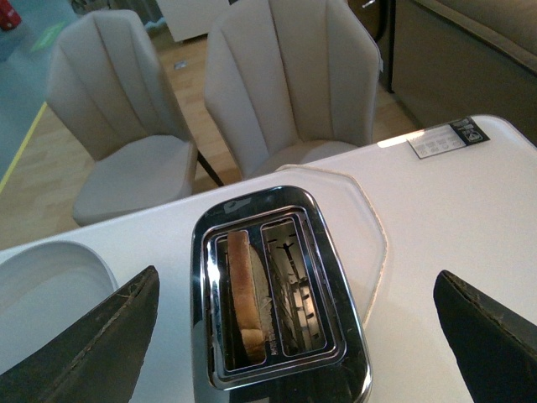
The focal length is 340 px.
the bread at pixel [244, 294] sideways correction = Left 30 mm
the plate at pixel [42, 294] distance (gripper tips) = 316 mm
fingertip distance (the toaster at pixel [281, 369]) = 210 mm
Fingers up or down in cam image for the bread at pixel [244, 294] = Down
